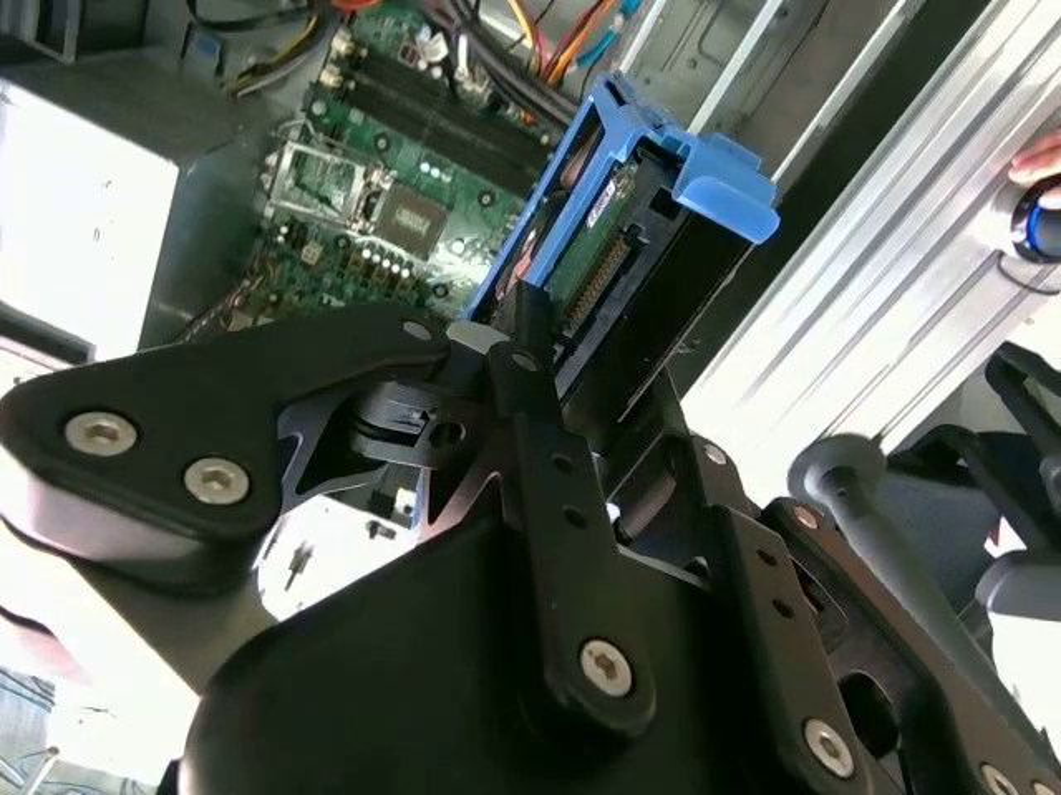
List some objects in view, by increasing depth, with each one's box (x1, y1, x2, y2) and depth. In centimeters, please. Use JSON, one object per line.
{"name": "black RAM slot", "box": [346, 58, 549, 197], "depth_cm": 41.3}
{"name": "black round device", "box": [1011, 177, 1061, 265], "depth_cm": 41.7}
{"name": "green motherboard", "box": [186, 2, 547, 338], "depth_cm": 42.9}

